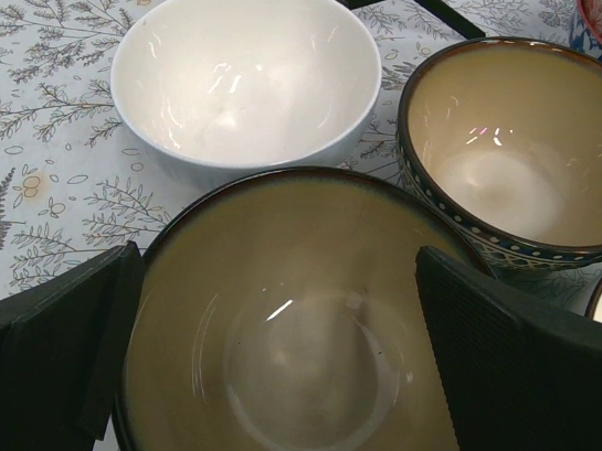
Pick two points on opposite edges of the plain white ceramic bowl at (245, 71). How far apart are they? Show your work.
Actual size ~ 11.4 cm
Edges: (116, 105), (377, 54)
Size in pixels = sqrt((377 - 116)**2 + (105 - 54)**2) = 266 px
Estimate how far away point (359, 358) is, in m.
0.193
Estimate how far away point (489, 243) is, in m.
0.173
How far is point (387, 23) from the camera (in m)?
0.318
